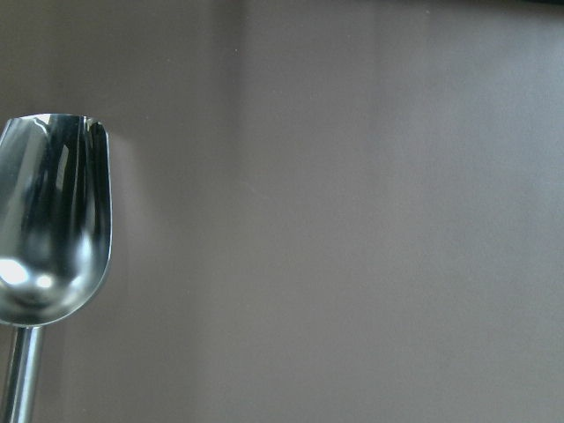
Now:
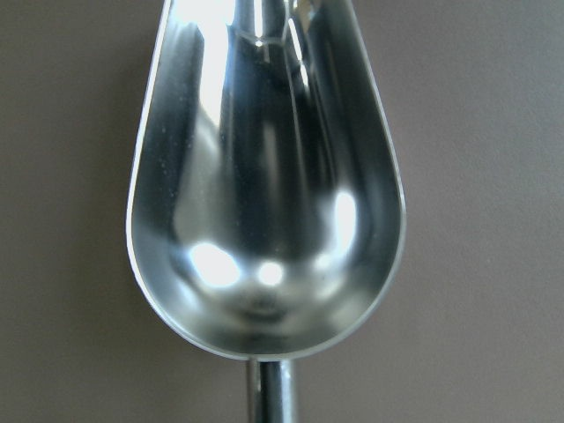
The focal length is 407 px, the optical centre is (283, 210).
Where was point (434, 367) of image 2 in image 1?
[153, 349]
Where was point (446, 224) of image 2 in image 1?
[171, 266]
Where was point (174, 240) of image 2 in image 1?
out of view
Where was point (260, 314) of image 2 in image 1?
[34, 303]
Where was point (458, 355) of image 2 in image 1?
[168, 344]
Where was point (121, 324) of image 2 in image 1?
out of view
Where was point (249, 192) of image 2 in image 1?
[45, 232]
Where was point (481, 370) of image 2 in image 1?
[180, 355]
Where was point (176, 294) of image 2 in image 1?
out of view
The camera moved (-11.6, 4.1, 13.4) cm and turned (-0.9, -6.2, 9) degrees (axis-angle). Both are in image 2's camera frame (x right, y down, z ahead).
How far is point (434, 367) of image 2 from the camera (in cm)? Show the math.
In image 1: (153, 349)
Lens distortion: small
Corrected for the turn = (153, 349) rotated by (0.9, 6.2, -9) degrees = (222, 353)
Parallax in x = 222 - 434 = -212 px
Pixels from centre = 222 - 283 = -61 px
Depth = (focal length · move right - pixels from centre · move ahead) / parallax = (407 · (-11.6) - (-61) · 13.4) / (-212) = (-4721.2 - (-817.4)) / (-212) = -3903.8 / (-212) = 18.4 cm
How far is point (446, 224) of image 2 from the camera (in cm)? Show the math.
In image 1: (171, 266)
Lens distortion: small
Corrected for the turn = (171, 266) rotated by (0.9, 6.2, -9) degrees = (227, 271)
Parallax in x = 227 - 446 = -219 px
Pixels from centre = 227 - 283 = -56 px
Depth = (focal length · move right - pixels from centre · move ahead) / parallax = (407 · (-11.6) - (-56) · 13.4) / (-219) = (-4721.2 - (-750.4)) / (-219) = -3970.8 / (-219) = 18.1 cm
